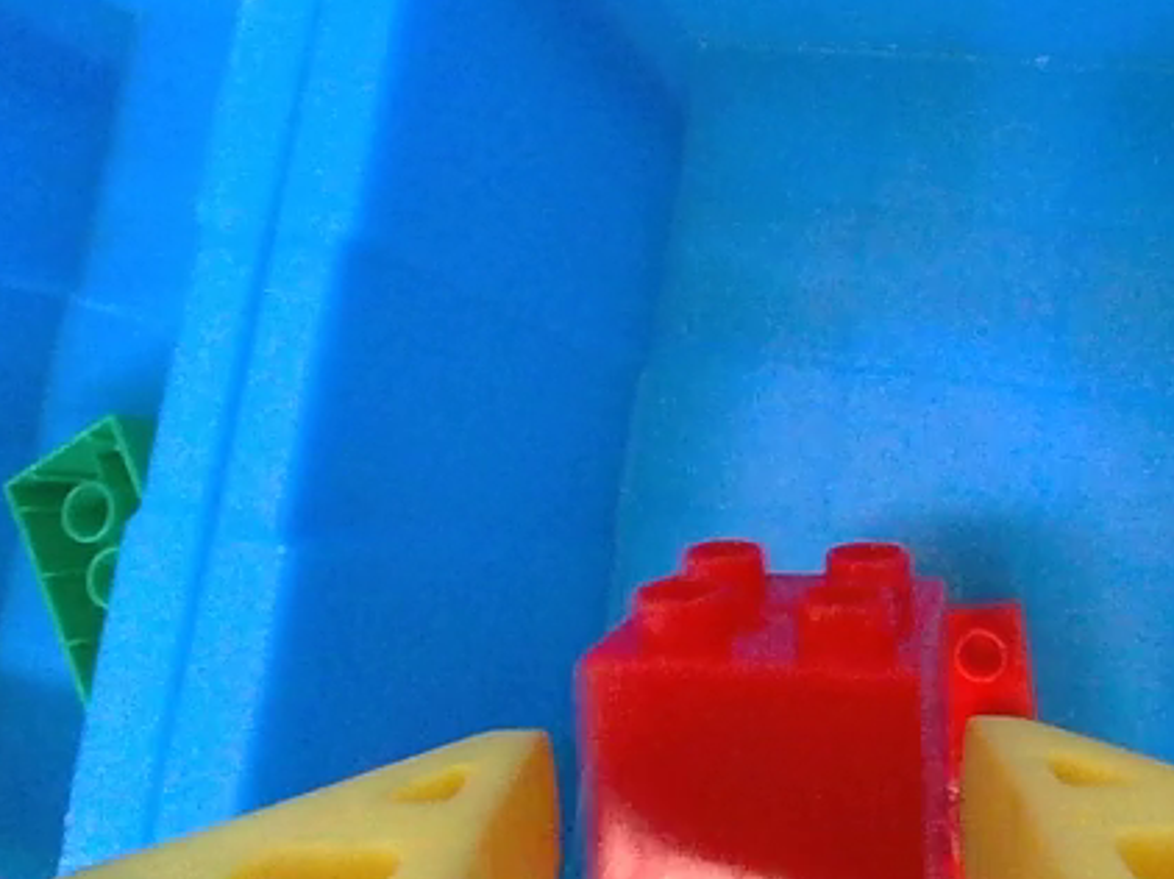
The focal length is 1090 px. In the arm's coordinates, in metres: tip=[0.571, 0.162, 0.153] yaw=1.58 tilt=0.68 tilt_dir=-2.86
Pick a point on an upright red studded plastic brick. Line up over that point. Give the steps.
Upright red studded plastic brick: at (758, 755)
Going straight down, the gripper lands at: (759, 776)
Error right in the image ≈ 0.001 m
Error up in the image ≈ 0.002 m
Image right, in the arm's axes = (cos(yaw), sin(yaw)) = (cos(1.58), sin(1.58)) = (-0.009, 1.000)
Image up, in the arm's axes = (-sin(yaw), cos(yaw)) = (-1.000, -0.009)
Move = error right * image right + error up * image up = 0.001 * (-0.009, 1.000) + 0.002 * (-1.000, -0.009) = (-0.002, 0.001) m
New position = tip + move = (0.571, 0.162) + (-0.002, 0.001) = (0.569, 0.163) m
Length of the move = sqrt((-0.002)^2 + 0.001^2) = 0.002 m
Lined up already (within 0.02 m)? 0.002 < 0.02, so yes
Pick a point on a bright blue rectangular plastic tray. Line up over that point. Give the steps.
Bright blue rectangular plastic tray: at (963, 254)
Going straight down, the gripper lands at: (759, 776)
Error right in the image ≈ 0.019 m
Error up in the image ≈ 0.084 m
Image right, in the arm's axes = (cos(yaw), sin(yaw)) = (cos(1.58), sin(1.58)) = (-0.009, 1.000)
Image up, in the arm's axes = (-sin(yaw), cos(yaw)) = (-1.000, -0.009)
Move = error right * image right + error up * image up = 0.019 * (-0.009, 1.000) + 0.084 * (-1.000, -0.009) = (-0.084, 0.018) m
New position = tip + move = (0.571, 0.162) + (-0.084, 0.018) = (0.487, 0.180) m
Length of the move = sqrt((-0.084)^2 + 0.018^2) = 0.086 m
Lined up already (within 0.02 m)? 0.086 >= 0.02, so no
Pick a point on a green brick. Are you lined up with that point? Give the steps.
Green brick: at (76, 532)
Going straight down, the gripper lands at: (759, 776)
Error right in the image ≈ -0.171 m
Error up in the image ≈ 0.031 m
Image right, in the arm's axes = (cos(yaw), sin(yaw)) = (cos(1.58), sin(1.58)) = (-0.009, 1.000)
Image up, in the arm's axes = (-sin(yaw), cos(yaw)) = (-1.000, -0.009)
Move = error right * image right + error up * image up = -0.171 * (-0.009, 1.000) + 0.031 * (-1.000, -0.009) = (-0.029, -0.171) m
New position = tip + move = (0.571, 0.162) + (-0.029, -0.171) = (0.542, -0.009) m
Length of the move = sqrt((-0.029)^2 + (-0.171)^2) = 0.173 m
Lined up (within 0.02 m)? 0.173 >= 0.02, so no
